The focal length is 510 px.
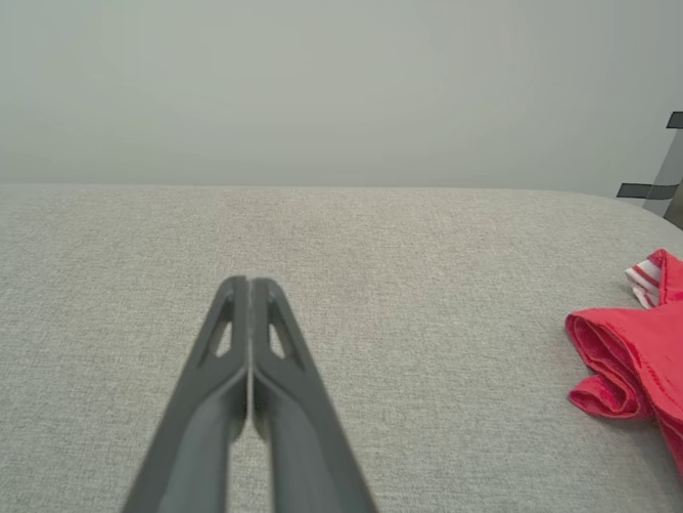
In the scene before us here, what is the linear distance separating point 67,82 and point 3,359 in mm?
493

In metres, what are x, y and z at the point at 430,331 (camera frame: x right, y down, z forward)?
(0.054, 0.047, 0.337)

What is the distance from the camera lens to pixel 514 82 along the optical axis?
2.076 ft

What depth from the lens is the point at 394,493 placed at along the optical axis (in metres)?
0.248

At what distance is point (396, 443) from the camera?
10.54 inches

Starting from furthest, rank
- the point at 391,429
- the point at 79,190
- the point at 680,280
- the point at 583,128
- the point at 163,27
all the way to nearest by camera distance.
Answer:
the point at 583,128 → the point at 163,27 → the point at 79,190 → the point at 680,280 → the point at 391,429

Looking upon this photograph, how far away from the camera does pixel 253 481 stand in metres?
0.239

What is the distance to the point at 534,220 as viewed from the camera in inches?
18.95

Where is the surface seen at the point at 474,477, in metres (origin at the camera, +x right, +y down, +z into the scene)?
(0.062, 0.106, 0.260)

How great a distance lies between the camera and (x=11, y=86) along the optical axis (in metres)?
0.624

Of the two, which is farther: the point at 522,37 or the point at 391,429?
the point at 522,37

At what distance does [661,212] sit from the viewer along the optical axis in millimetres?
743

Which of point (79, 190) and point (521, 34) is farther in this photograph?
point (521, 34)

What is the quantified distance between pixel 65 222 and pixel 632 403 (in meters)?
0.416

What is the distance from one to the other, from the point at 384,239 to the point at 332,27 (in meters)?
0.306

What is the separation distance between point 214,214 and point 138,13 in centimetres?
32.3

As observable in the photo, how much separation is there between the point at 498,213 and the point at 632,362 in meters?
0.209

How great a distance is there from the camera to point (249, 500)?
0.762ft

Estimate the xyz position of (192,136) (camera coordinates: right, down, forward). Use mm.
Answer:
(-205, -167, 671)

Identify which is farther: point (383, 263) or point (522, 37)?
point (522, 37)

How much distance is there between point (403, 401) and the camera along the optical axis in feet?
0.948

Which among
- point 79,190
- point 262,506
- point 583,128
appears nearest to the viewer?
point 262,506

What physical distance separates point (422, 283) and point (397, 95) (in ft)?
1.112
